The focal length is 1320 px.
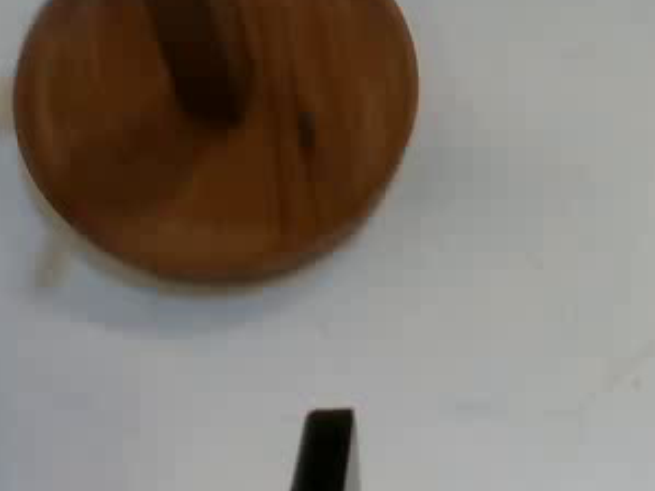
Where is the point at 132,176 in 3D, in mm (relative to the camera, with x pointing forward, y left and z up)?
(488, 71, 25)

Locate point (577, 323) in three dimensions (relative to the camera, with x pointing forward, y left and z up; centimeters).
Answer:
(46.2, -8.8, -2.7)

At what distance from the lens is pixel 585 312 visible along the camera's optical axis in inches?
18.21

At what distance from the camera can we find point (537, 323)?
0.463 m

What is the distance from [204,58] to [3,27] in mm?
114

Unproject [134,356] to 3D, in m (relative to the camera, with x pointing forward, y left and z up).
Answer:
(0.472, 0.068, -0.039)

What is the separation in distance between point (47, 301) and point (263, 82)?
0.112m

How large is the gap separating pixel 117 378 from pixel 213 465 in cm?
4.7

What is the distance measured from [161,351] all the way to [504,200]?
5.32 inches

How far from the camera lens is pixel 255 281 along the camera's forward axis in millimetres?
478

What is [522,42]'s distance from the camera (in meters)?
0.507

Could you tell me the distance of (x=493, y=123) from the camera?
19.49 inches

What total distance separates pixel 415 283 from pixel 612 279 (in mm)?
70

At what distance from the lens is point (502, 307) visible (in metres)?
0.466

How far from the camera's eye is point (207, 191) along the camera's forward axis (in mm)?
483

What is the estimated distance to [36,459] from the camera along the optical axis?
461 mm

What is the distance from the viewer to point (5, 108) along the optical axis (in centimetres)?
51.7

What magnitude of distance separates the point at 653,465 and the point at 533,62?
160 mm
